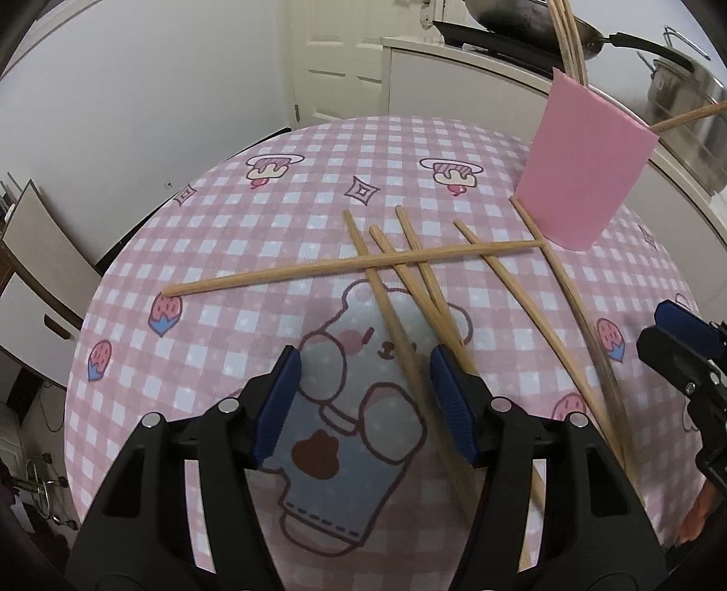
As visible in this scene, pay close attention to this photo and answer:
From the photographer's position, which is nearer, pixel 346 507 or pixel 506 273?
pixel 346 507

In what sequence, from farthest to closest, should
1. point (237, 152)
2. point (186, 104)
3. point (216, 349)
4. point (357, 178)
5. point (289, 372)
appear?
point (237, 152), point (186, 104), point (357, 178), point (216, 349), point (289, 372)

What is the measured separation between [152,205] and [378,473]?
1.54 meters

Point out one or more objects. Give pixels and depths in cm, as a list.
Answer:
- cross stick (317, 268): 14.9 cm
- loose chopsticks (417, 293): 14.0 cm
- round table (226, 218): 17.8 cm

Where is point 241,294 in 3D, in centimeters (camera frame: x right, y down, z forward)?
(-6.8, 0.8, 14.3)

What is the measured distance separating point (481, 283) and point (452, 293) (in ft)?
0.07

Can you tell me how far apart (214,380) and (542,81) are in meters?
0.49

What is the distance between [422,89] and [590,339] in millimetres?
468

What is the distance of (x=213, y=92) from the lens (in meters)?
0.99

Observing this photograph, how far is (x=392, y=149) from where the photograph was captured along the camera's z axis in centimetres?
22.7

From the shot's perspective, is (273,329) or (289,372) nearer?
(289,372)

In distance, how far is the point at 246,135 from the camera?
1.31 meters

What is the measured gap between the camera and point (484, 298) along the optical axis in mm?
142

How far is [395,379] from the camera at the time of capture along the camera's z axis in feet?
0.39

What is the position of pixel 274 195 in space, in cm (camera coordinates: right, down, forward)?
(-6.6, -6.1, 19.0)

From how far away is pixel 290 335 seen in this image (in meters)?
0.13

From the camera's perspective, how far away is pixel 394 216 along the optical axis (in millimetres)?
177

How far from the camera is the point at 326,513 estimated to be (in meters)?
0.08
